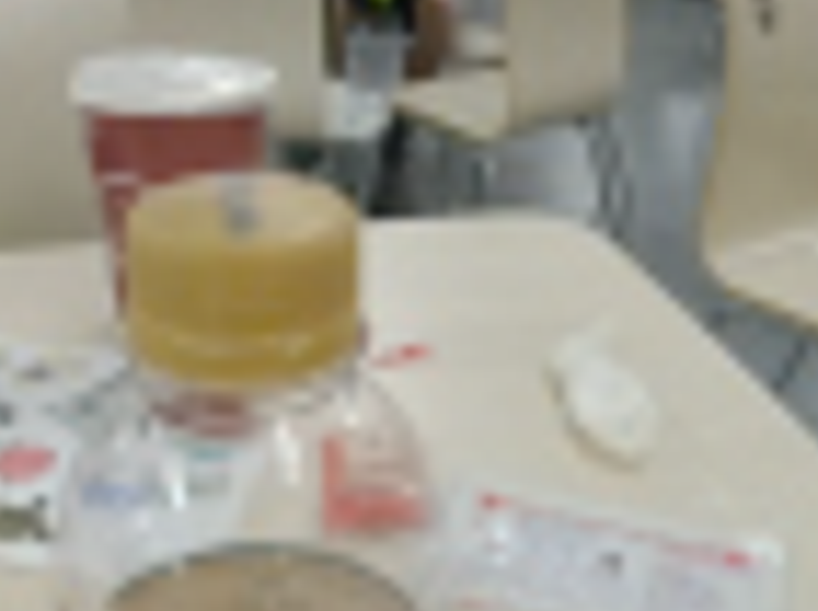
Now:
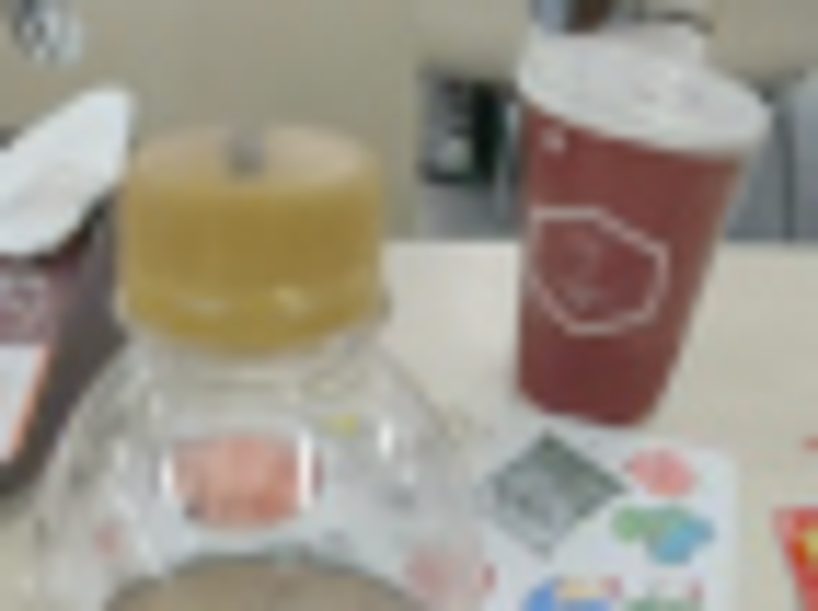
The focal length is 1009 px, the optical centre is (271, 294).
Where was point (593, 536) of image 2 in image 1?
hidden
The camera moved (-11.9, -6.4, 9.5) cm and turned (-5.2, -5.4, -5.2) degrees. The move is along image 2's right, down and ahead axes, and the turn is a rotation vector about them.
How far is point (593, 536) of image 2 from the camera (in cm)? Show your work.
In image 1: hidden, so can't triangulate
Depth ≈ 31.0 cm
